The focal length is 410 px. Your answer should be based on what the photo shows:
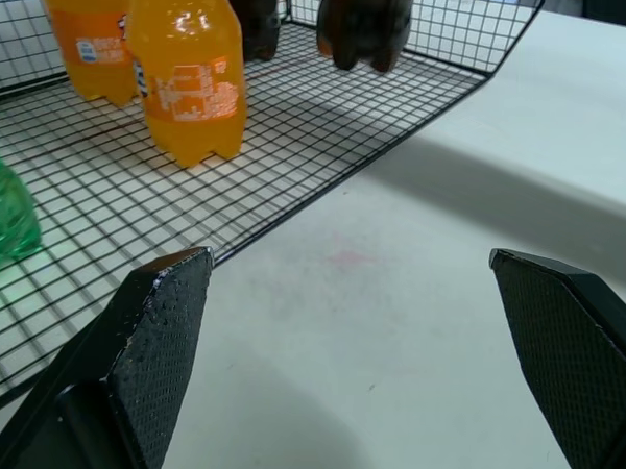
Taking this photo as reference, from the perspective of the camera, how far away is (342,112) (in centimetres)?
32.2

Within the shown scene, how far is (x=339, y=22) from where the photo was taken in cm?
23.7

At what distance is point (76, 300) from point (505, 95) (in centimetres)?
36.0

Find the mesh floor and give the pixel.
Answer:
[295,133]

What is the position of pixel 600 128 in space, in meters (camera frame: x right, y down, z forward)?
(0.226, -0.084, 0.317)

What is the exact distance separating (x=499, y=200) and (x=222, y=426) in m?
0.195

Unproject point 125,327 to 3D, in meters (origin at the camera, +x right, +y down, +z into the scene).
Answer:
(-0.029, 0.015, 0.065)

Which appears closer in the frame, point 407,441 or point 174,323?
point 174,323

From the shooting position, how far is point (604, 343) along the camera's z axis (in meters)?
0.063

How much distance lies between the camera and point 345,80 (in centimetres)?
36.7

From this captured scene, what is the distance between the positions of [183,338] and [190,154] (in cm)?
18.6

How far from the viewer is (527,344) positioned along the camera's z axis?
0.088 metres

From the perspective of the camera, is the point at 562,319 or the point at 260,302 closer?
the point at 562,319

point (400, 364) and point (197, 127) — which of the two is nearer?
point (400, 364)

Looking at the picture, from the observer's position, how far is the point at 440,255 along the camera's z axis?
0.207m

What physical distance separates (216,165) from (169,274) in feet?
0.643

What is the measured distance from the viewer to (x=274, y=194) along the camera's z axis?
0.242 m

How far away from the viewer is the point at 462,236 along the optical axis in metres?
0.219
